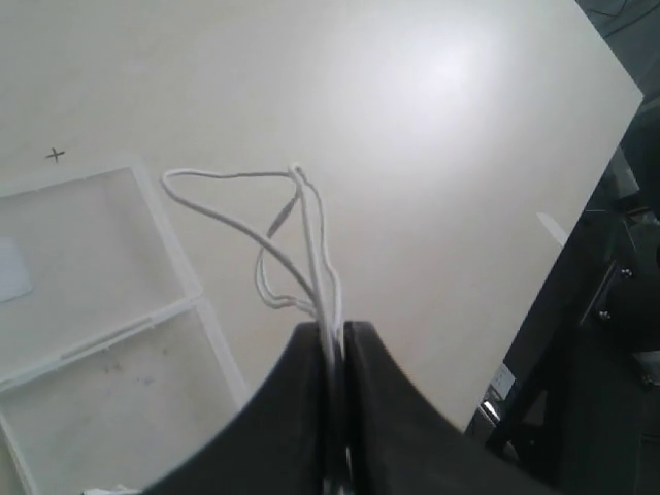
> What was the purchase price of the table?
The photo cannot tell.
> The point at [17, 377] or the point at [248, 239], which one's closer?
the point at [17, 377]
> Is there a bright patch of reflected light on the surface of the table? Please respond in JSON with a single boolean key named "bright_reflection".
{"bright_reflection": true}
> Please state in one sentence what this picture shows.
The picture shows a dark gripper and a looped white cord above a pale tabletop, with a divided, light-edged tray on the left and dark objects beyond the table on the right.
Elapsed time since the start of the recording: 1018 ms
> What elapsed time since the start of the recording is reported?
The reported elapsed time is 1018 ms.
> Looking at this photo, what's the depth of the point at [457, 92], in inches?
about 20.1 in
